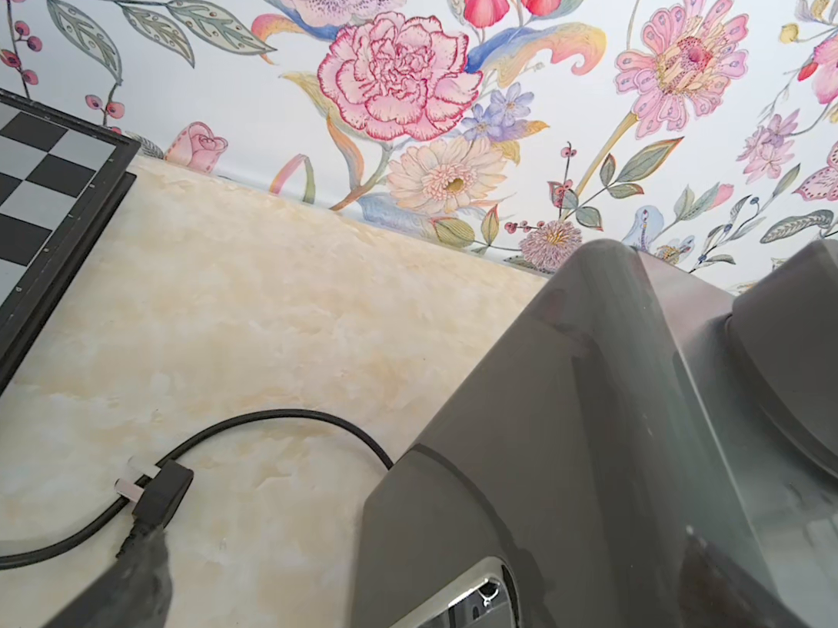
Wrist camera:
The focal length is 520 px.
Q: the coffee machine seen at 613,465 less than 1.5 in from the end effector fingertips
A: No
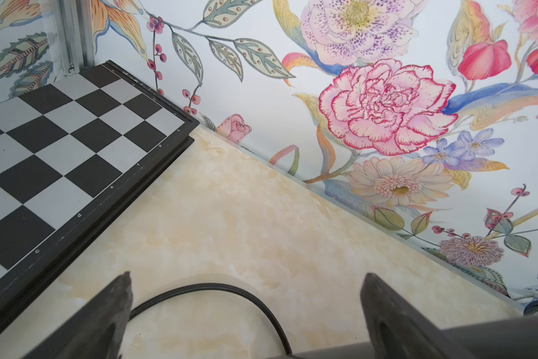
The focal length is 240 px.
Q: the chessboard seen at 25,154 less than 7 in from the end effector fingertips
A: No
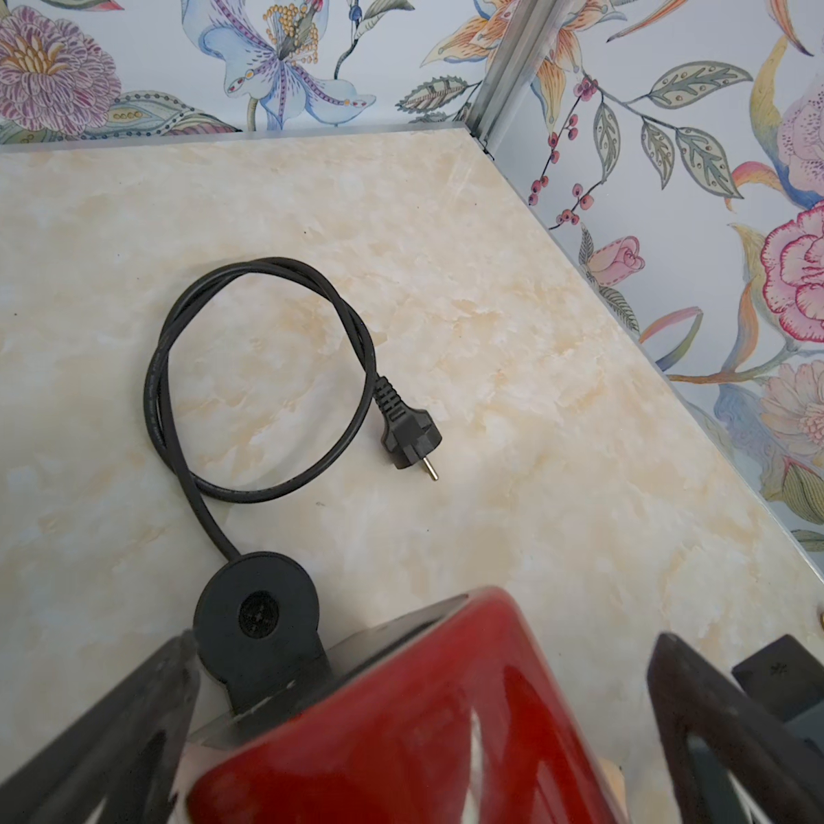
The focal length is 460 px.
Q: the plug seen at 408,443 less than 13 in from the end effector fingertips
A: Yes
